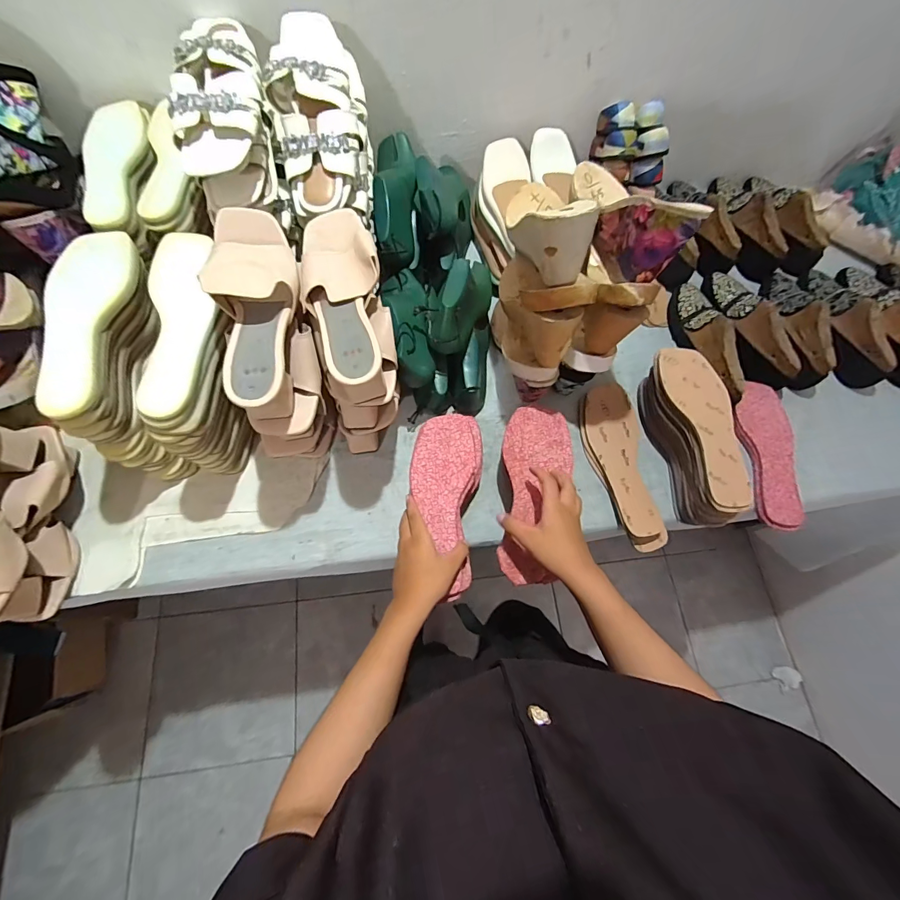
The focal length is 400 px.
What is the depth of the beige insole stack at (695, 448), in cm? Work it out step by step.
Endpoints: (662, 350), (730, 523)
True size ~ 28.5 cm
Apparent size = sqrt((730 - 662)**2 + (523 - 350)**2) = 186 px
Depth = focal length * true size / apparent size = 400 * 28.5 / 186 = 61.3 cm
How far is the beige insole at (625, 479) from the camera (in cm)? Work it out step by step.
Endpoints: (596, 384), (644, 552)
True size ~ 27.6 cm
Apparent size = sqrt((644 - 596)**2 + (552 - 384)**2) = 175 px
Depth = focal length * true size / apparent size = 400 * 27.6 / 175 = 63.1 cm
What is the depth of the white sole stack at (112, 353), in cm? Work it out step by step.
Endpoints: (100, 232), (164, 479)
True size ~ 34.2 cm
Apparent size = sqrt((164 - 100)**2 + (479 - 232)**2) = 255 px
Depth = focal length * true size / apparent size = 400 * 34.2 / 255 = 53.6 cm
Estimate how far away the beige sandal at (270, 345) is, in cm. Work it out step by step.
Endpoints: (251, 209), (303, 452)
True size ~ 27.1 cm
Apparent size = sqrt((303 - 251)**2 + (452 - 209)**2) = 249 px
Depth = focal length * true size / apparent size = 400 * 27.1 / 249 = 43.5 cm
